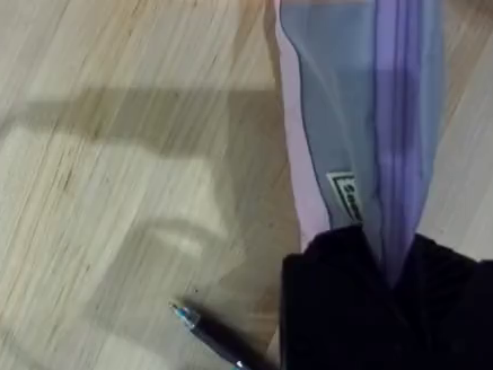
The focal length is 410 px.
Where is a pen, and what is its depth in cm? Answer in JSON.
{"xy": [216, 336], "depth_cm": 24.6}
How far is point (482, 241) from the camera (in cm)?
27.7
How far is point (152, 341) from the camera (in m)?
0.244
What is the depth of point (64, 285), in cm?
23.2
